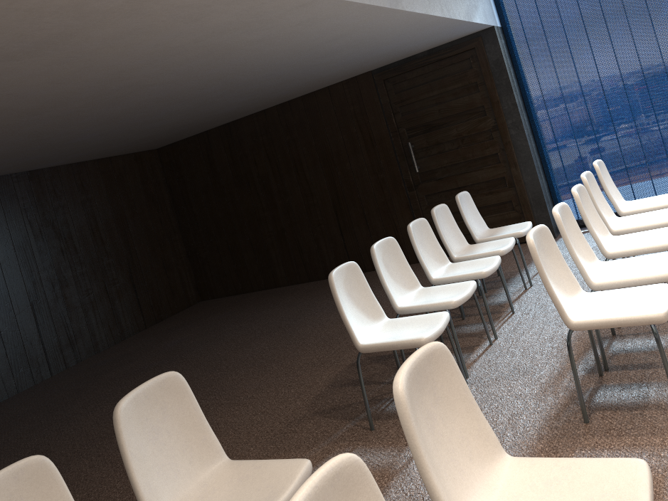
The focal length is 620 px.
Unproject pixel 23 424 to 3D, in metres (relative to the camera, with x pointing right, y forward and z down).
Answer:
(-2.83, 5.97, 1.56)

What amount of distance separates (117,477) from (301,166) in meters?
4.97

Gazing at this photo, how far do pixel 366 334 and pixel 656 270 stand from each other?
1636 mm

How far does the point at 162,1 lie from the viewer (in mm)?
2775

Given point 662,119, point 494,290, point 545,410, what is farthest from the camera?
point 662,119

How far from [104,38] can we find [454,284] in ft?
8.90

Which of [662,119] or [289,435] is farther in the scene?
[662,119]

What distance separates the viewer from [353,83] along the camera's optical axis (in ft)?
25.0

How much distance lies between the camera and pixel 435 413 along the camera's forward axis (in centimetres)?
195

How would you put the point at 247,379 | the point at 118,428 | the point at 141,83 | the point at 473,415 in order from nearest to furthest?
the point at 473,415
the point at 118,428
the point at 141,83
the point at 247,379

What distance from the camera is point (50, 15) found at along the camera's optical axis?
2.56 meters

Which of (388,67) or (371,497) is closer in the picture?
(371,497)

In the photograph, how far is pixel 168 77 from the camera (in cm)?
451

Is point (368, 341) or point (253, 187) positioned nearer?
point (368, 341)

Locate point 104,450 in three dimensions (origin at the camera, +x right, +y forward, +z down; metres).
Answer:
(-1.63, 4.69, 1.40)

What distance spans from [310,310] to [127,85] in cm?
348

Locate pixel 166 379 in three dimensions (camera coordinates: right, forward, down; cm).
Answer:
(-67, 258, 51)

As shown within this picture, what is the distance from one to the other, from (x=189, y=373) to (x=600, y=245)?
3.80 m

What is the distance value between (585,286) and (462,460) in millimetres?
3504

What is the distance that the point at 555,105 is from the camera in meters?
6.78

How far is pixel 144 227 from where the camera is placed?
9125 mm

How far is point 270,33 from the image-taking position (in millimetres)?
4038

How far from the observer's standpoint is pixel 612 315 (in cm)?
295
